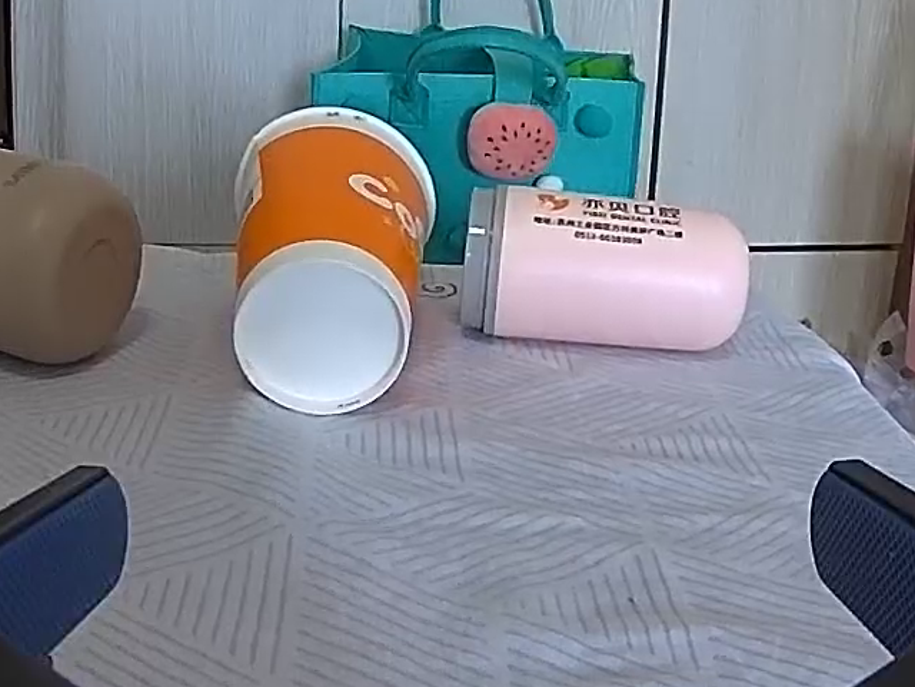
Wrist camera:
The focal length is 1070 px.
If the gripper were lined up over the pink tumbler but meant to reach the orange paper cup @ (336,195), which way should it shift in the image, left or right?
left
Putting the pink tumbler and the orange paper cup in a lunchbox without changing their sideways order in the image, on which side does the pink tumbler end up: right or left?
right
